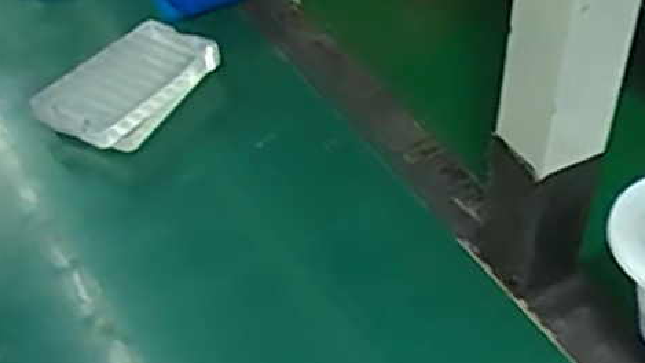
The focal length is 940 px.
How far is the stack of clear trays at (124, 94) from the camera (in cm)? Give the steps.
Edge pixels: (66, 135), (209, 38)
Physical size ≈ 11.9 cm
Size in pixels = √((209 − 66)² + (135 − 38)²) = 173 px
Distance from the camera = focal length × physical size / size in pixels = 940 × 11.9 / 173 = 64.7 cm
